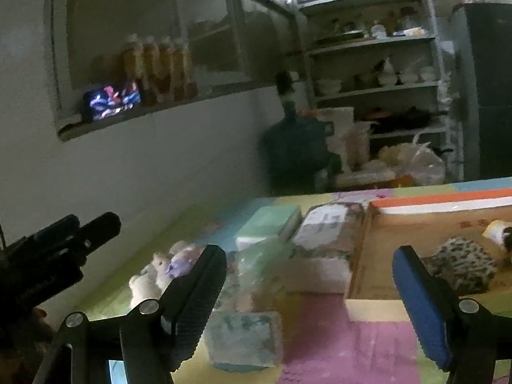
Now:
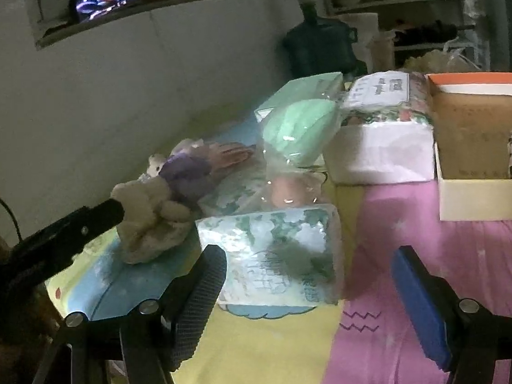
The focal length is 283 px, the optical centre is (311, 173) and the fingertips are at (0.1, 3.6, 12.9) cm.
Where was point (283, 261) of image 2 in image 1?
[246, 341]
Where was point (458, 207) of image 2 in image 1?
[360, 315]
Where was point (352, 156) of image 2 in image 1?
[297, 277]
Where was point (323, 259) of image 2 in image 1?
[269, 343]
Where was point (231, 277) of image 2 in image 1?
[217, 346]
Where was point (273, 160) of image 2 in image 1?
[243, 281]
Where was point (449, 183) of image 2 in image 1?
[352, 301]
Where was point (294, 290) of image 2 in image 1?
[253, 356]
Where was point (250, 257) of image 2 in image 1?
[228, 337]
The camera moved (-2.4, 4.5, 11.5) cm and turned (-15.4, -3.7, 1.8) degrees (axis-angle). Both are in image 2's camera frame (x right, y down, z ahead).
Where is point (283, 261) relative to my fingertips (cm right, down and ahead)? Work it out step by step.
Same point in image 1: (246, 341)
Lens distortion: too large to triangulate
Depth ≈ 13.3 cm
Right of the camera ≈ -1.4 cm
Down from the camera ≈ 4.3 cm
From the fingertips = (right, down, depth) - fingertips = (-1.4, 4.3, 13.3) - (0.1, 3.6, 12.9) = (-1.5, 0.7, 0.4) cm
Is that point where the fingertips would close? yes
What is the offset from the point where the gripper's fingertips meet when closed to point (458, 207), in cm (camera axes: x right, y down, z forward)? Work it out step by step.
Same point in image 1: (360, 315)
Lens distortion: too large to triangulate
Depth ≈ 15.9 cm
Right of the camera ≈ 9.2 cm
Down from the camera ≈ 2.1 cm
From the fingertips = (right, down, depth) - fingertips = (9.2, 2.1, 15.9) - (0.1, 3.6, 12.9) = (9.1, -1.5, 3.0) cm
Is that point where the fingertips would close? no
